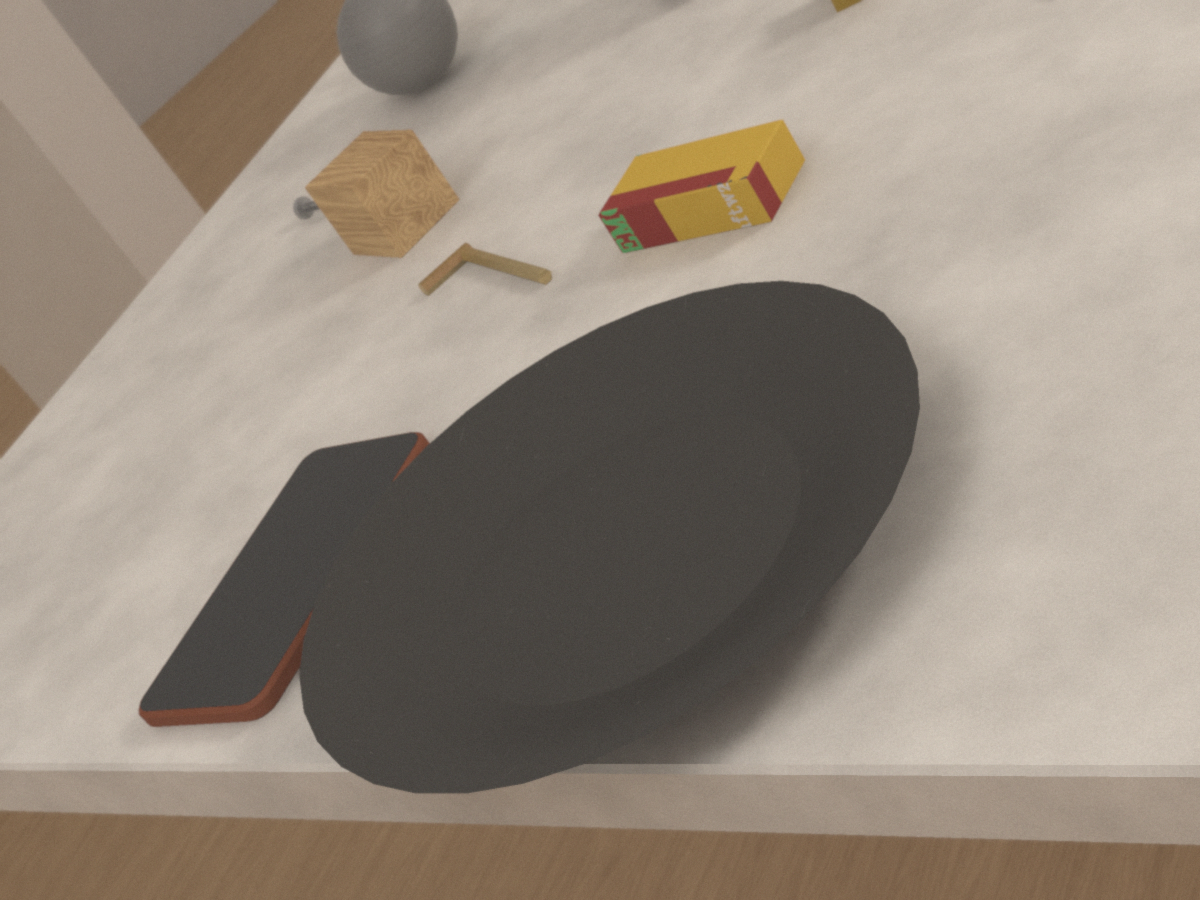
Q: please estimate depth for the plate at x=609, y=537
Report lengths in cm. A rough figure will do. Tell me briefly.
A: The z-distance from the camera to the plate at x=609, y=537 is 63 cm.
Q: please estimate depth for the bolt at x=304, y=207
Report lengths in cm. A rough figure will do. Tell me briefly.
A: The z-distance from the camera to the bolt at x=304, y=207 is 101 cm.
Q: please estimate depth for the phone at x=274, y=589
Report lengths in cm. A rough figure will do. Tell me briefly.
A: The z-distance from the camera to the phone at x=274, y=589 is 71 cm.
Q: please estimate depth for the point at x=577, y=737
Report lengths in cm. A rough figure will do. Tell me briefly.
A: The z-distance from the camera to the point at x=577, y=737 is 54 cm.
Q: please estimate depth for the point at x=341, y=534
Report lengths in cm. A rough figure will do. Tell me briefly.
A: The z-distance from the camera to the point at x=341, y=534 is 72 cm.
